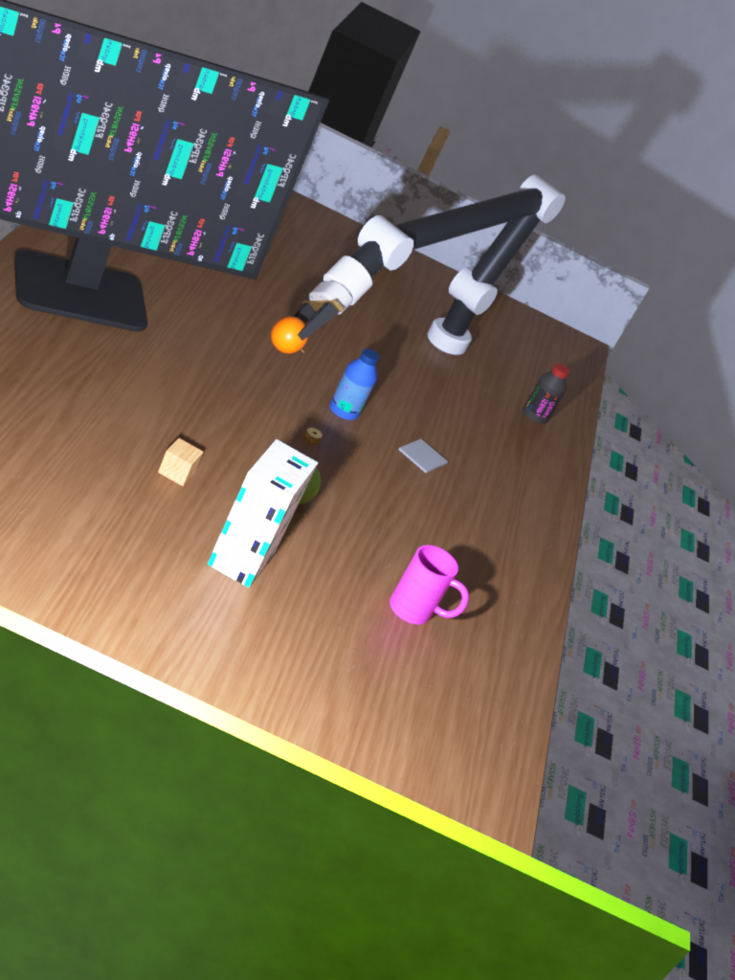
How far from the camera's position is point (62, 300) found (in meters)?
2.24

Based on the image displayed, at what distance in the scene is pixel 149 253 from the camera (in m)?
2.27

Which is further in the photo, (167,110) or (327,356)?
(327,356)

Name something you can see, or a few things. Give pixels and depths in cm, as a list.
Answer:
- box (261, 512): 182.6 cm

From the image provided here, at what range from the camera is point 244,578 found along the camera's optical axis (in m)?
1.89

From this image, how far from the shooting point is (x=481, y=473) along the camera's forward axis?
236.5 centimetres

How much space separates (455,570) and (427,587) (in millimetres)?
50

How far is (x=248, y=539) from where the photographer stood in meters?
1.85

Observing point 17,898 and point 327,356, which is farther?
point 327,356

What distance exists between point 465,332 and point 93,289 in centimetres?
75.3

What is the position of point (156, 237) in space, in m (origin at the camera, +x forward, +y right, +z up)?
(2.257, -0.350, 0.419)

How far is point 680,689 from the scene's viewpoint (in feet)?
12.02

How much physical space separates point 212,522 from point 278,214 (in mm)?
596

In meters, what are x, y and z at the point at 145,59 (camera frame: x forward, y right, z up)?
(2.052, -0.334, 0.649)

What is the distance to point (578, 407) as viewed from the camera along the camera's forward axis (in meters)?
2.69

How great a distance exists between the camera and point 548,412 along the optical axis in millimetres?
2569

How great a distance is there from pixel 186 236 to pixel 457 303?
59.1 cm

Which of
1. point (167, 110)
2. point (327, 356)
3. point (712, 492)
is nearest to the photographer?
point (167, 110)
